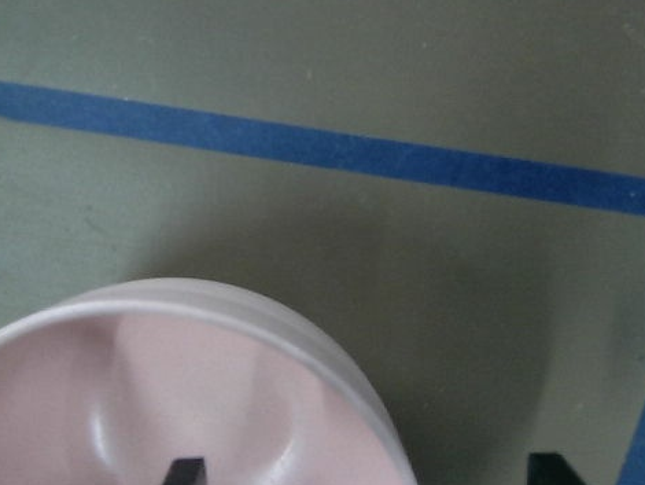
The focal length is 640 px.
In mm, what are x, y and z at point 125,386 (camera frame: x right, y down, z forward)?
(-60, 44, 194)

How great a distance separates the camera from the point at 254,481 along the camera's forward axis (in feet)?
0.646

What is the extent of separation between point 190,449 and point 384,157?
0.108m

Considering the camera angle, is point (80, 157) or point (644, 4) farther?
point (80, 157)

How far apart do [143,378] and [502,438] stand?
0.110 meters

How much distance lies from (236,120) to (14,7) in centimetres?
6.3

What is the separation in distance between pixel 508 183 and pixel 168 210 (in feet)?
0.302

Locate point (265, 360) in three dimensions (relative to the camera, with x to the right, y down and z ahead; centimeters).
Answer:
(-1.7, 3.4, 18.4)

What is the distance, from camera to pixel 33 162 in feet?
0.573

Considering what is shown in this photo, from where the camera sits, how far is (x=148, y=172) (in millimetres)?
173

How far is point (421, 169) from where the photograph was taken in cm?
16.8

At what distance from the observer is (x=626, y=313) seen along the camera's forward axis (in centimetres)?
17.6

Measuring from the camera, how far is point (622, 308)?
17.5cm

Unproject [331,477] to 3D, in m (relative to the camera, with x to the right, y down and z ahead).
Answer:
(0.003, 0.067, 0.181)

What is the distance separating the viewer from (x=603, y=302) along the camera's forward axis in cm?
17.5

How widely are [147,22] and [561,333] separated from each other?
13.9 centimetres

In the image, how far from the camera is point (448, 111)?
0.163m

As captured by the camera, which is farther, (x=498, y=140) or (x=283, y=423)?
(x=283, y=423)

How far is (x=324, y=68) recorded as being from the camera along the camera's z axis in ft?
0.530

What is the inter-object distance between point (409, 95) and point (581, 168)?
48 millimetres

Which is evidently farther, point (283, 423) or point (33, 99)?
point (283, 423)
